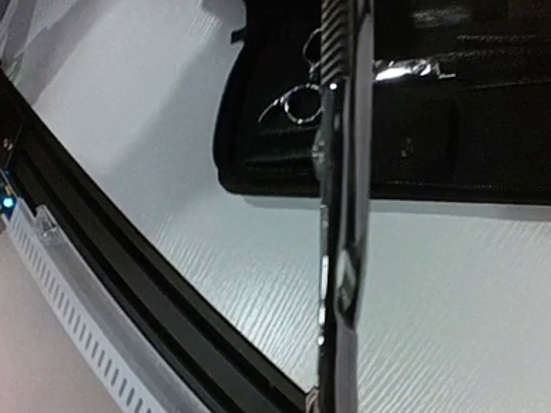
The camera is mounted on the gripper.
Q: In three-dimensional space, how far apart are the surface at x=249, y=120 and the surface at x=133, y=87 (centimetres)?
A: 14.3 centimetres.
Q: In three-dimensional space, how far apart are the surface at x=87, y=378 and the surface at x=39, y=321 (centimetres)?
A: 9.7 centimetres.
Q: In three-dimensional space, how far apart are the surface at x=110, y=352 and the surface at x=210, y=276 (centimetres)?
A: 12.4 centimetres.
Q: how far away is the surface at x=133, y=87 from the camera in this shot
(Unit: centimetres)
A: 38.3 centimetres.
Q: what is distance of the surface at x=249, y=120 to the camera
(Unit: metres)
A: 0.294 metres.
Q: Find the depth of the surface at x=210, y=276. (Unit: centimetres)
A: 31.1 centimetres.
